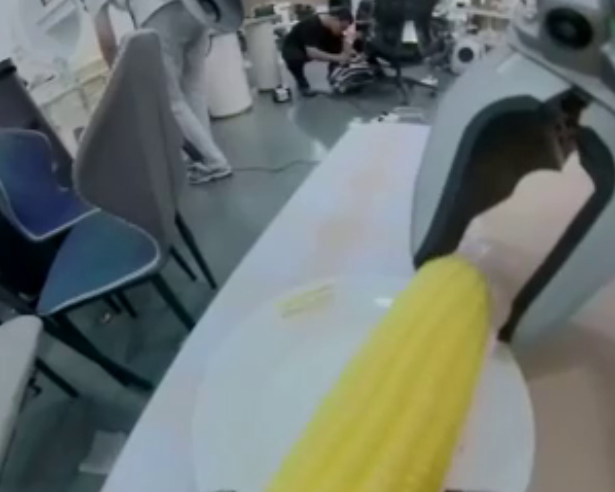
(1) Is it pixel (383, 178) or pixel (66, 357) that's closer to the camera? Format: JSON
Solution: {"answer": "pixel (383, 178)"}
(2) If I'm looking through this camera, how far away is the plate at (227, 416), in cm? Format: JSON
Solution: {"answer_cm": 12.8}
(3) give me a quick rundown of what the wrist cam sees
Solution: A yellow ear of corn is up close by the grey gripper, over a white plate on a white table. To the left are some chairs with blue seats on a dark green-grey floor. In the background one person is standing and another in black is crouched near an office chair.
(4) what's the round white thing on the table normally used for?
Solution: Serving food
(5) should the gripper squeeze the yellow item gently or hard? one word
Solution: Gently
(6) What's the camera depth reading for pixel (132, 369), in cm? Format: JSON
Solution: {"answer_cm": 94.0}
